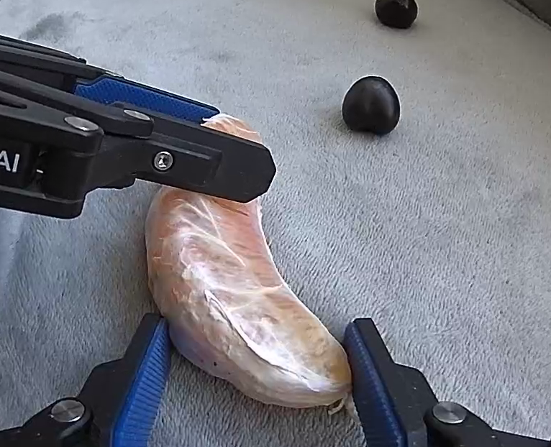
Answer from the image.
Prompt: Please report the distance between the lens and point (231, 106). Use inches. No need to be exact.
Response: Estimated at 7 inches.

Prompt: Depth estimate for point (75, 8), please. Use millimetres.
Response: Depth: 254 millimetres.

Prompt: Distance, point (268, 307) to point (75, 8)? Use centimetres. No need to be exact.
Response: Estimated: 25 centimetres.

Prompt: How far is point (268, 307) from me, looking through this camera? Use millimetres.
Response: Its depth is about 116 millimetres.

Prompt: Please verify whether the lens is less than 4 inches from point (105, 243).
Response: No

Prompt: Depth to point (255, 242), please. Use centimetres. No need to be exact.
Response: The camera is 13 centimetres from point (255, 242).

